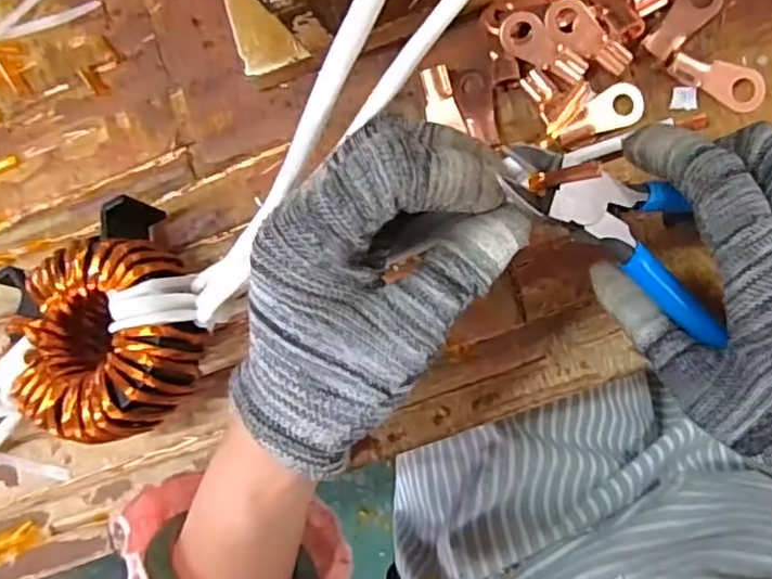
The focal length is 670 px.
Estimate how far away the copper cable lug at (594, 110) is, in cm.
30.0
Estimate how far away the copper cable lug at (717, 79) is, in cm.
29.2
